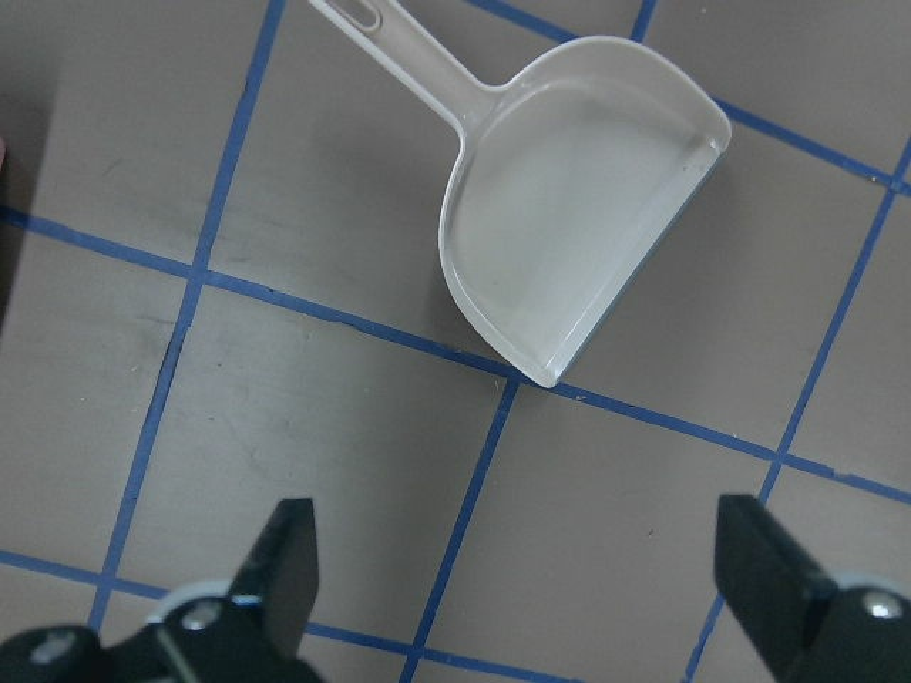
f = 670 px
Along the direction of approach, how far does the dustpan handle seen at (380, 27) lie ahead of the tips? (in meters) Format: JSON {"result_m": 0.291}
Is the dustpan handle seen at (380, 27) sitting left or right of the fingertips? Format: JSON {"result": "left"}
